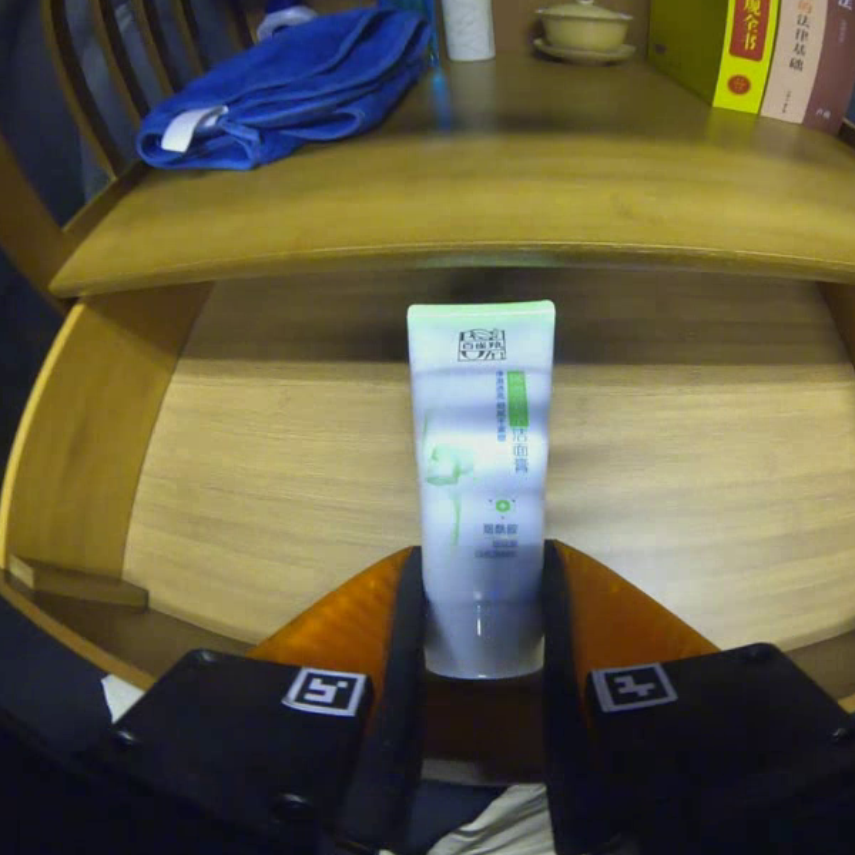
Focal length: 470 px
Operator: Please state whether the blue towel near [288, 90] is down or up from the open wooden drawer near [701, 468] in the image frame.
A) up
B) down
Robot: A) up
Operator: Considering only the image's vertical axis, to reach the blue towel near [288, 90], which way does the white tube need to move?
A) down
B) up
Robot: B) up
Operator: Is the open wooden drawer near [701, 468] farther from the camera than the white tube? Select farther if so, closer if not.
A) closer
B) farther
Robot: B) farther
Operator: Taking the open wooden drawer near [701, 468] as the fixed target, in which direction, right or left, must the white tube travel within the frame?
A) left
B) right
Robot: B) right
Operator: In comparison with the white tube, is the blue towel near [288, 90] positioned left or right in the photo?
A) left
B) right
Robot: A) left
Operator: To be at the white tube, must the blue towel near [288, 90] go farther from the camera or closer to it?
A) closer
B) farther
Robot: A) closer
Operator: Is the gripper opening of 2 centimeters too narrow to fit around the white tube?
A) Yes
B) No
Robot: A) Yes
